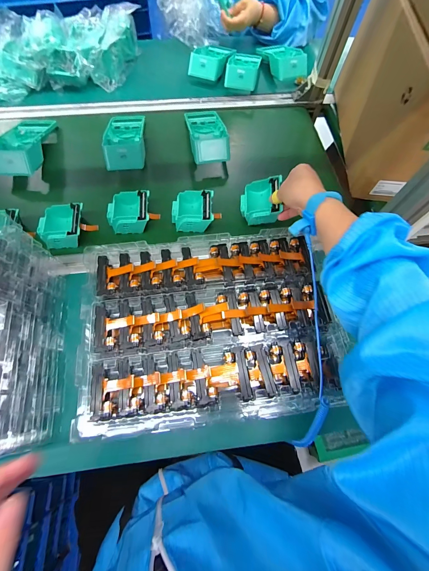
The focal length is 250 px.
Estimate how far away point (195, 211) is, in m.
0.48
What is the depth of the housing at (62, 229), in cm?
48.2
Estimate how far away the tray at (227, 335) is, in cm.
38.0
